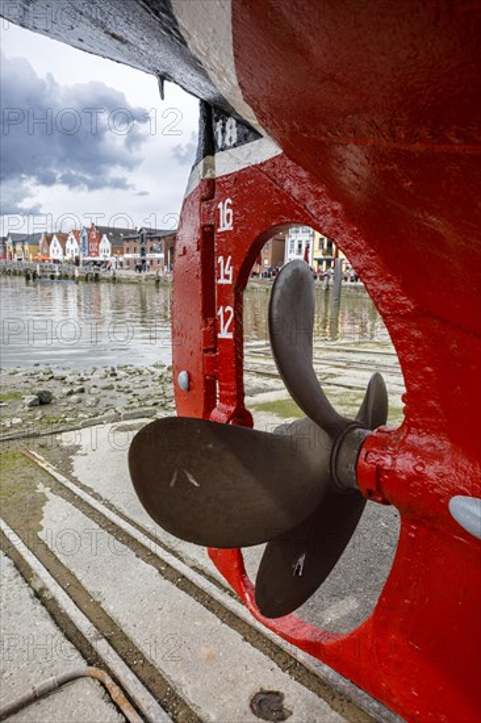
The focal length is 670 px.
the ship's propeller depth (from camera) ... 2.1 meters
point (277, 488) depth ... 2.1 meters
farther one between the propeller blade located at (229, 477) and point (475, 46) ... the propeller blade located at (229, 477)
